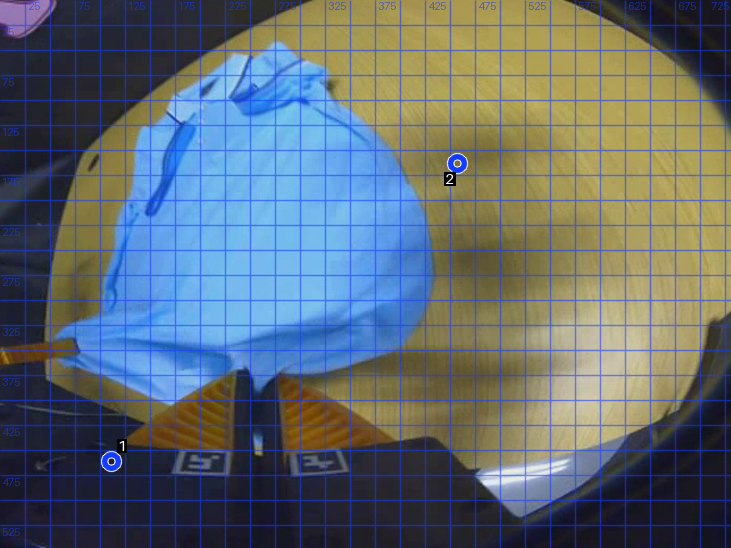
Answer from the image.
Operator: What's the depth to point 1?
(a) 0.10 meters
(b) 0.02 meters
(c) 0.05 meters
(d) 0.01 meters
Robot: (c) 0.05 meters
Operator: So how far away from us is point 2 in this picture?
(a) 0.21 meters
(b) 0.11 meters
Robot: (a) 0.21 meters
